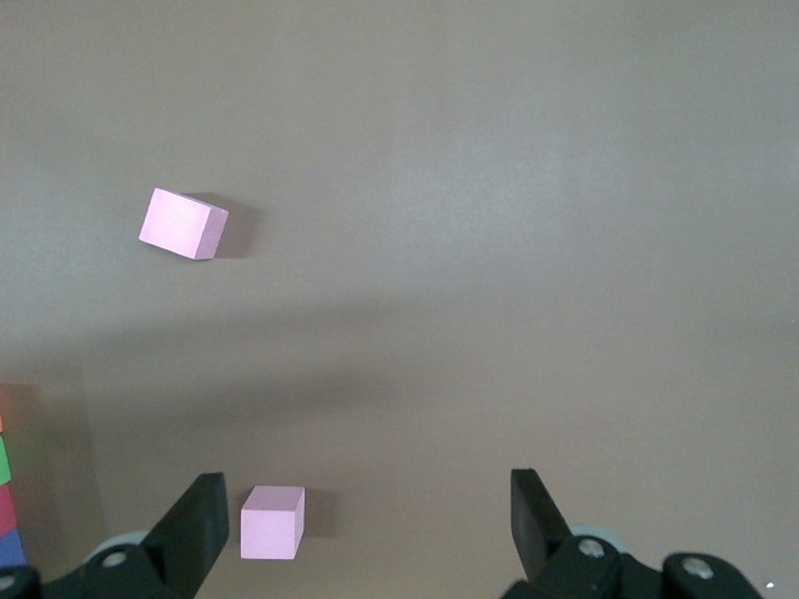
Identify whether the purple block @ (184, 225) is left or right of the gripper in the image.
left

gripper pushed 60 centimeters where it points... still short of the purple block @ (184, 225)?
no

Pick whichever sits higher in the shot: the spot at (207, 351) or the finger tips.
the spot at (207, 351)

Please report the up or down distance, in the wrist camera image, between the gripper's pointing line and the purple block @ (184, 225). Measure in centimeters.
10.0 centimeters up

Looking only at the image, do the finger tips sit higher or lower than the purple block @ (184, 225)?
lower

